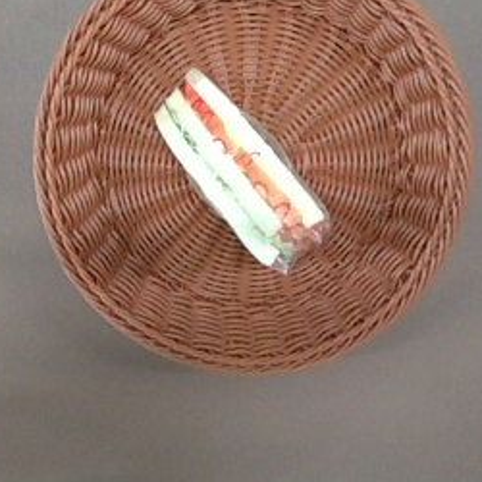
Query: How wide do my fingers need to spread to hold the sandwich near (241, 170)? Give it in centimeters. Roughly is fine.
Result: about 5 centimeters
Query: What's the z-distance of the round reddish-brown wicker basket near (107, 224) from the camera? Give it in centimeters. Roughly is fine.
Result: about 55 centimeters
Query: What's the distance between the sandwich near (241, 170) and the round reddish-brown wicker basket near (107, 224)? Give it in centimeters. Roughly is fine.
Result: about 13 centimeters
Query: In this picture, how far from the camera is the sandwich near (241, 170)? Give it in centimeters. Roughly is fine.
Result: about 46 centimeters
